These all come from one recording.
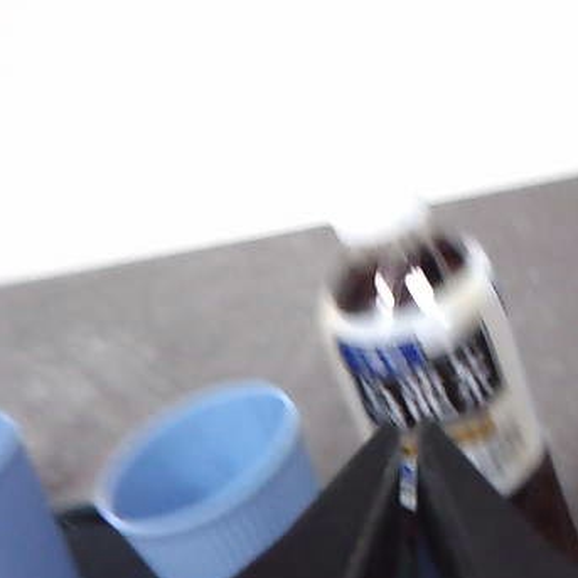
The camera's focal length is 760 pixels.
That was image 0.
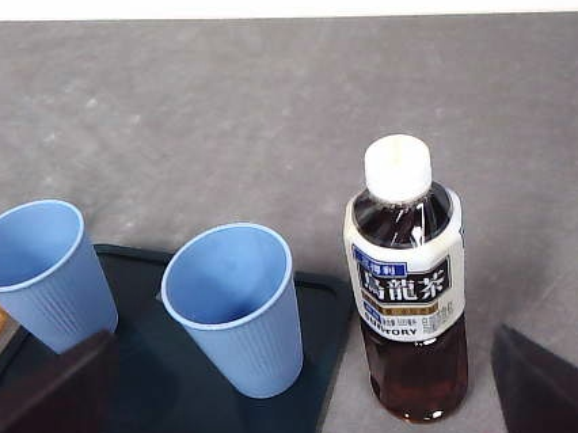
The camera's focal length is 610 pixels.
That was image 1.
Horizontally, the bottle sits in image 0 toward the right.
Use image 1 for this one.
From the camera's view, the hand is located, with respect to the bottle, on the left.
